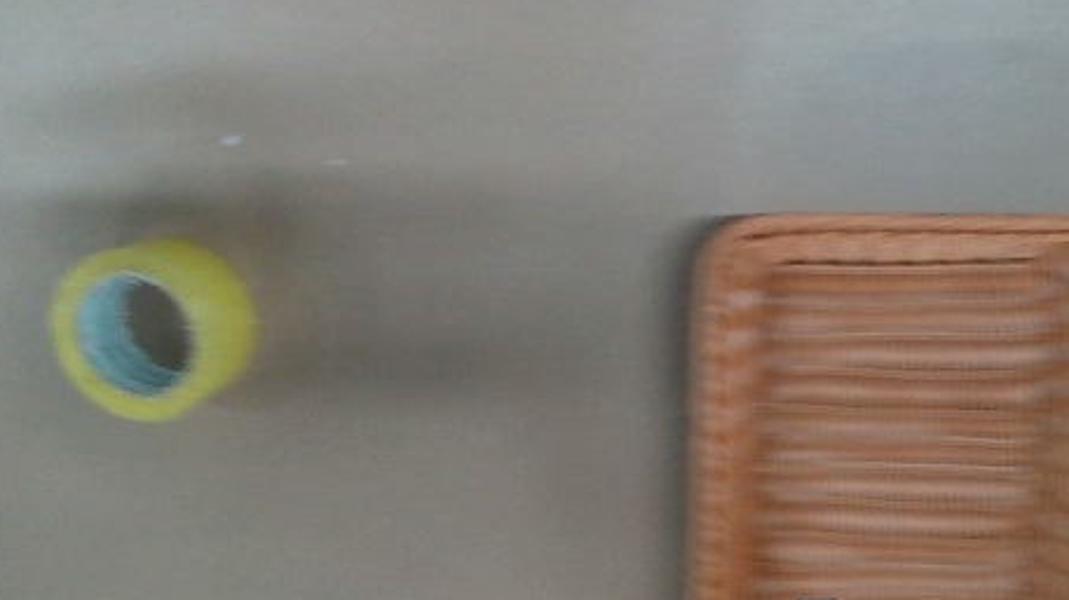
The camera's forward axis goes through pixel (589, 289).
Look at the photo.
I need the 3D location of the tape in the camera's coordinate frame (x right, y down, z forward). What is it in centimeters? [-29.2, 2.0, 60.5]
